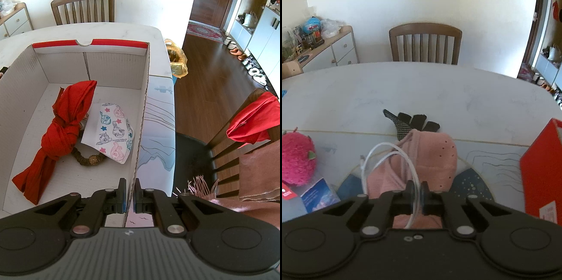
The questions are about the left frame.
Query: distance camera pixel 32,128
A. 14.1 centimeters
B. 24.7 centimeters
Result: B
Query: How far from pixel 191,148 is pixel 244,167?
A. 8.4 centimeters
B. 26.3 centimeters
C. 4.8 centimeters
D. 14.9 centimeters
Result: B
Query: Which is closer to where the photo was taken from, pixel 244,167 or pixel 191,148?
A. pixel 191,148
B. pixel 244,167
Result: B
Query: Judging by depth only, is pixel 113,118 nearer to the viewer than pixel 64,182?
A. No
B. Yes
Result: A
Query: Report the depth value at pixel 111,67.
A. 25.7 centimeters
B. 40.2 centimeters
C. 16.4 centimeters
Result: A
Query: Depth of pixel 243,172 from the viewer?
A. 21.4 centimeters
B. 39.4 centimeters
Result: B
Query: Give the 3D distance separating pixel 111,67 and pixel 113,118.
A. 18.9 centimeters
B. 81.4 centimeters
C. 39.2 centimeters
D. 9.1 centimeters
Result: D
